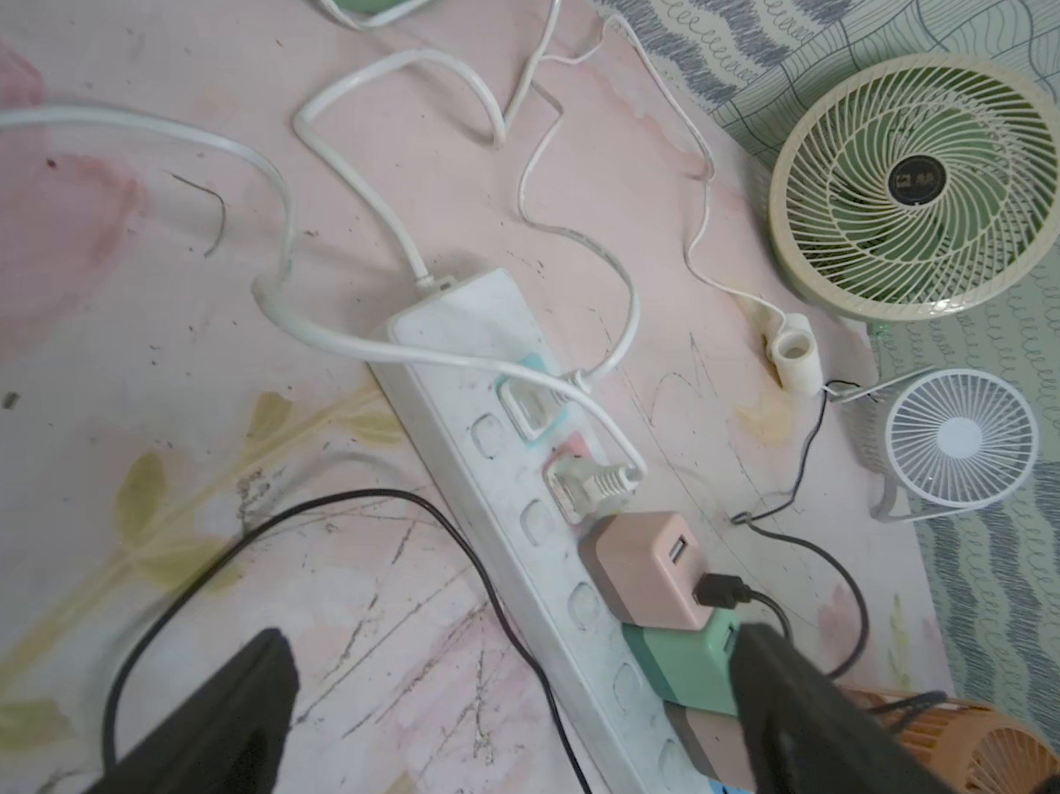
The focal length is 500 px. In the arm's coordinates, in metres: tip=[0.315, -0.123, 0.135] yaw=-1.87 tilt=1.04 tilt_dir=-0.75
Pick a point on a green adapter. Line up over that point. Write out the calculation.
Green adapter: pixel (684, 663)
Spot straight below the gripper: (321, 633)
Gap right in the image: about 0.138 m
Gap up in the image: about -0.013 m
Image right, in the arm's axes = (cos(yaw), sin(yaw)) = (cos(-1.87), sin(-1.87)) = (-0.295, -0.956)
Image up, in the arm's axes = (-sin(yaw), cos(yaw)) = (0.956, -0.295)
Move = gap right * image right + gap up * image up = 0.138 * (-0.295, -0.956) + (-0.013) * (0.956, -0.295) = (-0.053, -0.128) m
Goal = tip + move = (0.315, -0.123) + (-0.053, -0.128) = (0.262, -0.251) m
Distance to move = sqrt((-0.053)^2 + (-0.128)^2) = 0.139 m
Lined up before the move (within 0.02 m)? 0.139 >= 0.02, so no
